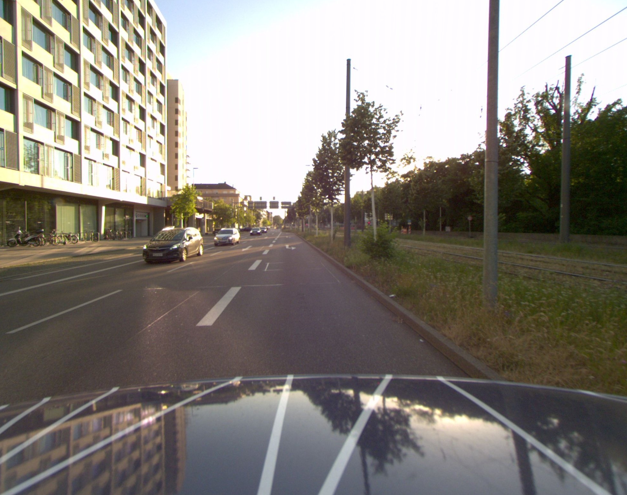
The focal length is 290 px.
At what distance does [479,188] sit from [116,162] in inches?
1279

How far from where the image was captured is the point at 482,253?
51.0 feet

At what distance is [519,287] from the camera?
667cm

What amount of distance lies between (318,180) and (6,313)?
1609cm

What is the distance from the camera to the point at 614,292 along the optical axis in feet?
23.1

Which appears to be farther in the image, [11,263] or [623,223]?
[623,223]

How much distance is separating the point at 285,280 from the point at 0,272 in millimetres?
11900

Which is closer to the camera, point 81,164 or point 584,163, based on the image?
point 81,164

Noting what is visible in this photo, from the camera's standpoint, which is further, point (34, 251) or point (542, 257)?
point (34, 251)

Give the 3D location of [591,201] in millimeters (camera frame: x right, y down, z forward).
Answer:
(22721, -3892, 25830)

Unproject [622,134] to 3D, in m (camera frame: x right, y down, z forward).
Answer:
(23.98, -8.94, 24.35)

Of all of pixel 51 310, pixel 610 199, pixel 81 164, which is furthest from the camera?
pixel 610 199

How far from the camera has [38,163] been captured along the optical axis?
18.9 meters

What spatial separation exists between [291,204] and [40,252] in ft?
169

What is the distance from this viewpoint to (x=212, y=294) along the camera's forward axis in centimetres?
734

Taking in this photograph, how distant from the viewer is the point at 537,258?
1346cm

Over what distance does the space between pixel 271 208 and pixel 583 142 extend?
50754 millimetres

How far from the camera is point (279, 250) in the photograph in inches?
771

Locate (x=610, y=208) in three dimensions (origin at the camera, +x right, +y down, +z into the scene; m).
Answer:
(23.76, -3.24, 25.38)

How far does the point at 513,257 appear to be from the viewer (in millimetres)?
13720

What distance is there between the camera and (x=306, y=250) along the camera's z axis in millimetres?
19082

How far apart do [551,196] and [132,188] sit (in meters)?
44.9

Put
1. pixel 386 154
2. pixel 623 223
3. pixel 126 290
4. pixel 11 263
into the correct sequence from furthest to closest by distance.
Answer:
1. pixel 623 223
2. pixel 11 263
3. pixel 386 154
4. pixel 126 290
